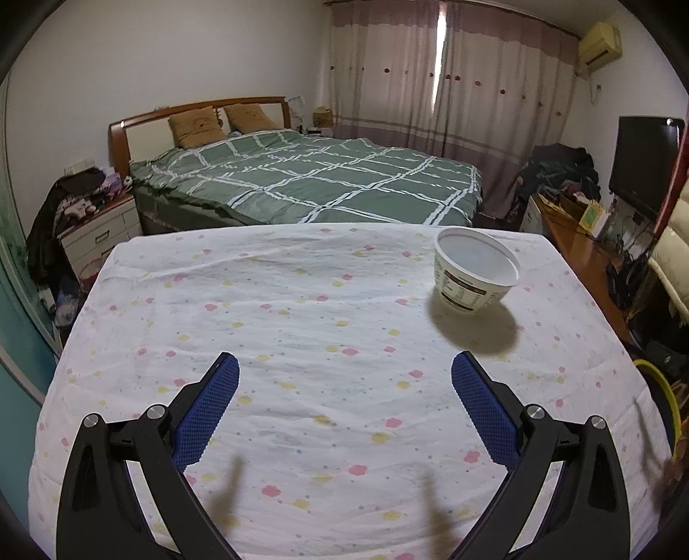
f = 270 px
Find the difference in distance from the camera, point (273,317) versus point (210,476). 0.3 feet
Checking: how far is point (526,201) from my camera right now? 5.5 feet
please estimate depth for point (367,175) 4.0 feet
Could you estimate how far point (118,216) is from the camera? 3.8 feet
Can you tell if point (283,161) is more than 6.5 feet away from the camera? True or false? false
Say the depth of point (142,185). 4.0 feet
